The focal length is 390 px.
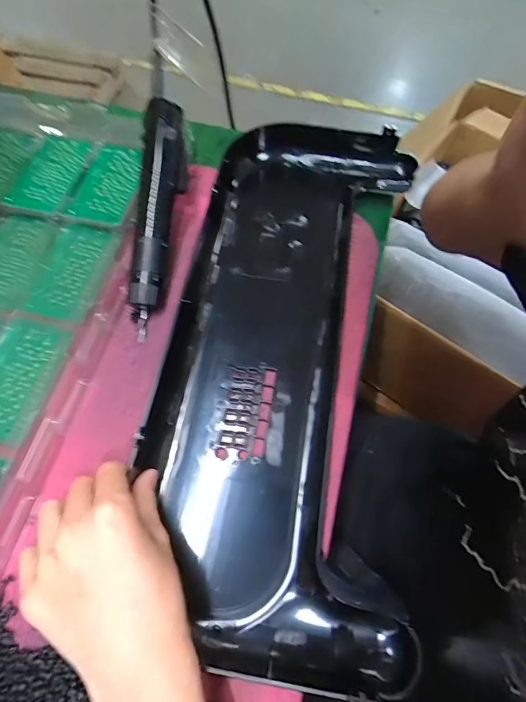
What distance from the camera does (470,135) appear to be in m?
0.89

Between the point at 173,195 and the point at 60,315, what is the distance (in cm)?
15.4

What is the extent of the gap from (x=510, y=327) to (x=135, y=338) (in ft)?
2.07

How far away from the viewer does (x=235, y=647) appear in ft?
0.82

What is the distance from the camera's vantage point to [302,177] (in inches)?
17.92

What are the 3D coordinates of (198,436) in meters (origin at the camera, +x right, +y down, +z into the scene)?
(-0.053, 0.071, 0.326)

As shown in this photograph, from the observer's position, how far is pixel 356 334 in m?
0.37

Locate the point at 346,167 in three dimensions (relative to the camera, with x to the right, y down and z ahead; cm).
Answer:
(9.4, -20.7, 44.8)

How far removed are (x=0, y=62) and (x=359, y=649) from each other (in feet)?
5.76

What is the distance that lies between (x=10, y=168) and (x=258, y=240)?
284 millimetres

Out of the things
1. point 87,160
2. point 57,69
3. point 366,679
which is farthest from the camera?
point 57,69

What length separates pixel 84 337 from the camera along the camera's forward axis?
0.36 meters

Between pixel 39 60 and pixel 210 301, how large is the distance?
188.5cm

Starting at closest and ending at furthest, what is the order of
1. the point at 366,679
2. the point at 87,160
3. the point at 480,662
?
the point at 366,679
the point at 480,662
the point at 87,160

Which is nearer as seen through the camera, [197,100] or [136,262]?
[136,262]

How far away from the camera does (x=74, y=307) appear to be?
0.37 metres

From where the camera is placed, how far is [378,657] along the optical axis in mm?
252

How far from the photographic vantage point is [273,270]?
1.332 feet

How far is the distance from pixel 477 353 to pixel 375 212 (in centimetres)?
43.2

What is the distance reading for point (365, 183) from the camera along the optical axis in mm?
439

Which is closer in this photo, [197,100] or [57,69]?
[197,100]

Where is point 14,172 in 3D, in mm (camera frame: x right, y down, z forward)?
(-269, -192, 429)

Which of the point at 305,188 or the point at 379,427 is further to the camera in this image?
the point at 379,427
